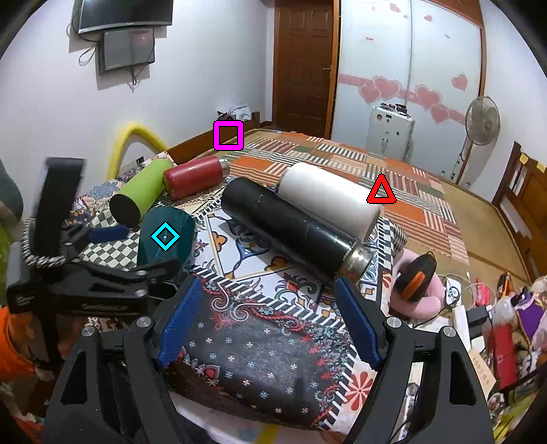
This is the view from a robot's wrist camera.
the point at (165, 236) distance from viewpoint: 0.20 m
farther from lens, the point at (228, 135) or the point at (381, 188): the point at (228, 135)
